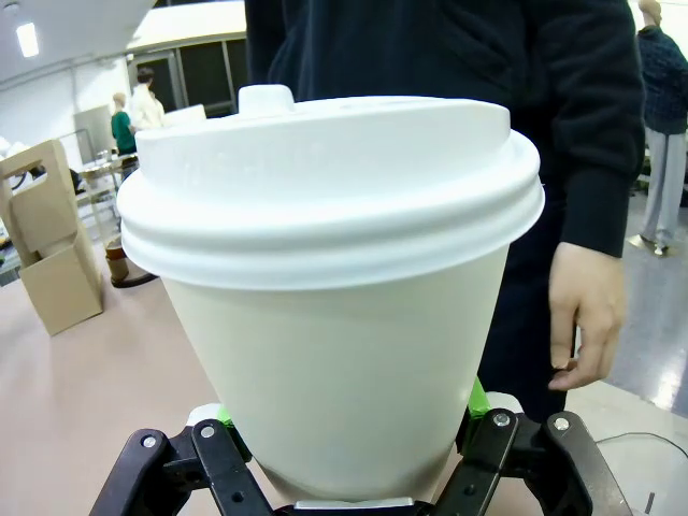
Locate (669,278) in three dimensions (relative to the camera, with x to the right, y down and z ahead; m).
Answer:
(2.026, 0.073, 1.826)

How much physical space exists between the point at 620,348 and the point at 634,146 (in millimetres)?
1692

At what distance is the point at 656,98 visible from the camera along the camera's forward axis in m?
1.757

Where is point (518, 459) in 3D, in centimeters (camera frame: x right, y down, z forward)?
(4.6, 5.1, 8.8)

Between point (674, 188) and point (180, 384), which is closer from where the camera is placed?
point (180, 384)

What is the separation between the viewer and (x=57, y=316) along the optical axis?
1.249 ft

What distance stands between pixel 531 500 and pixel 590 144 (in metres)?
0.246

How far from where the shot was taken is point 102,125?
4957 mm

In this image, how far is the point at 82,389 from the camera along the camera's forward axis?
28.4 cm

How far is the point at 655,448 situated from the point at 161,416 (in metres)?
1.502

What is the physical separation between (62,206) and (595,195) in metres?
0.599

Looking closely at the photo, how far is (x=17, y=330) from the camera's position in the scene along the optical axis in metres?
0.405

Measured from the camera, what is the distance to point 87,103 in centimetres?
469.7

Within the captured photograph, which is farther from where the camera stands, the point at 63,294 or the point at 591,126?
the point at 63,294

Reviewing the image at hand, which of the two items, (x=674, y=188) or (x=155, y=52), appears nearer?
(x=674, y=188)

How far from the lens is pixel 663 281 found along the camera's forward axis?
6.004 ft

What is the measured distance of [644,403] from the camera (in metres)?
1.138
